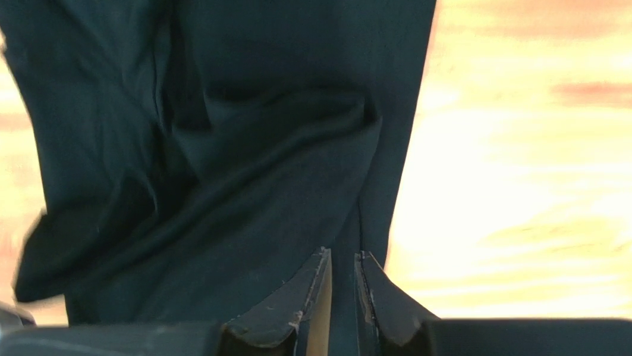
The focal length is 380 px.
> Sideways distance, fingertips to the flat black cloth @ <235, 179>? Measure in inches. Reply in plain English.
The lateral offset of the flat black cloth @ <235, 179> from the gripper fingertips is 2.9 inches to the left.
